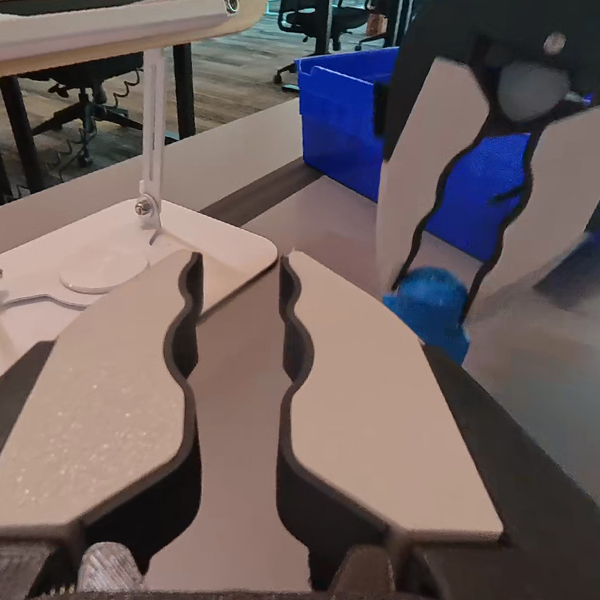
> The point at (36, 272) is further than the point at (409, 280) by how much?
The difference in camera distance, the point at (36, 272) minus the point at (409, 280), is 12.0 cm.
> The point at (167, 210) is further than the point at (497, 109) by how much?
The difference in camera distance, the point at (167, 210) minus the point at (497, 109), is 22.5 cm.
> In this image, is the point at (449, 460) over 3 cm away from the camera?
yes
